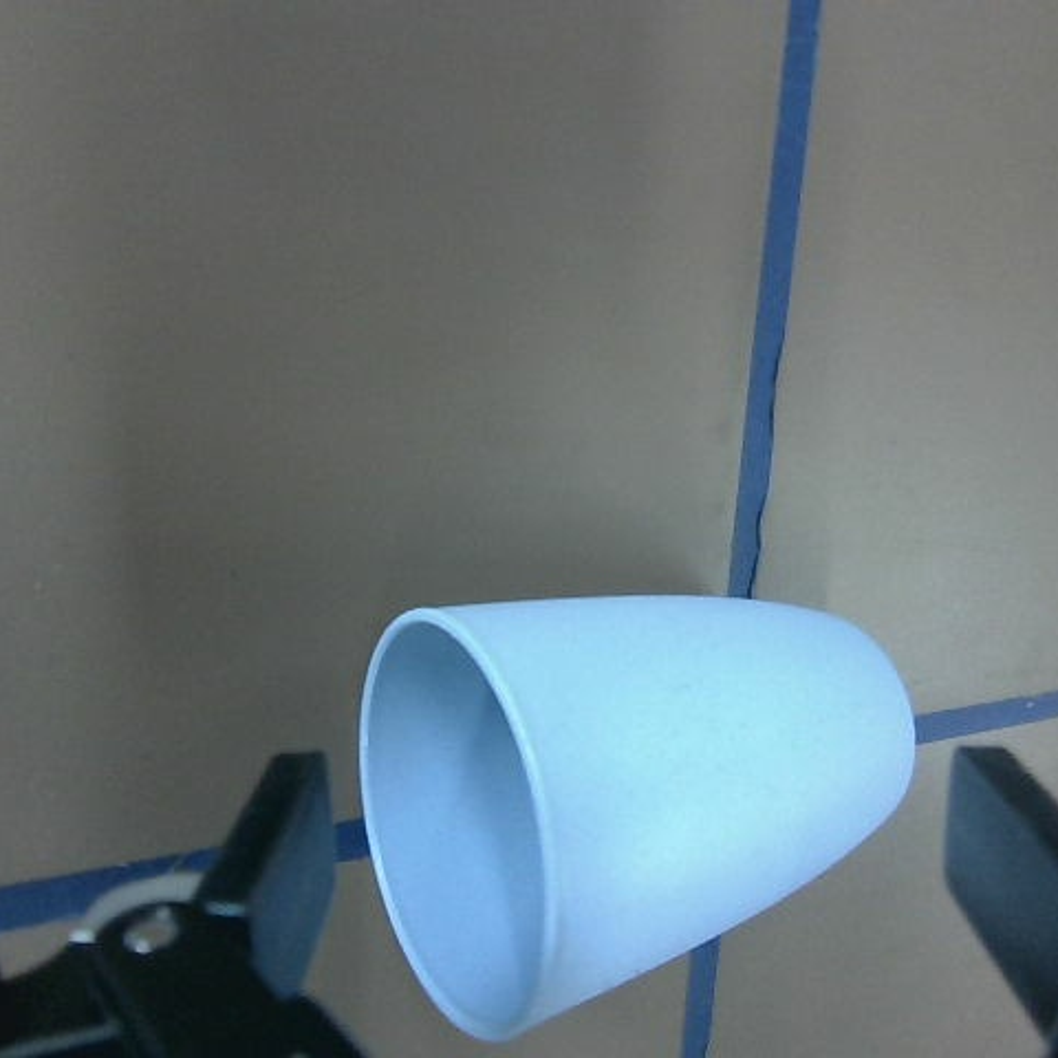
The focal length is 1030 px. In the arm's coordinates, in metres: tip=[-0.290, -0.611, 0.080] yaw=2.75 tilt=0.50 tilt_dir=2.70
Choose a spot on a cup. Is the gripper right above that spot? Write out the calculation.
Cup: pixel (605, 776)
Going straight down, the gripper lands at: (596, 744)
Offset right in the image ≈ 0.001 m
Offset up in the image ≈ -0.004 m
Image right, in the arm's axes = (cos(yaw), sin(yaw)) = (cos(2.75), sin(2.75)) = (-0.924, 0.382)
Image up, in the arm's axes = (-sin(yaw), cos(yaw)) = (-0.382, -0.924)
Move = offset right * image right + offset up * image up = 0.001 * (-0.924, 0.382) + (-0.004) * (-0.382, -0.924) = (0.001, 0.004) m
Goal = tip + move = (-0.290, -0.611) + (0.001, 0.004) = (-0.289, -0.607) m
Length of the move = sqrt(0.001^2 + 0.004^2) = 0.004 m
Lined up (within 0.02 m)? 0.004 < 0.02, so yes
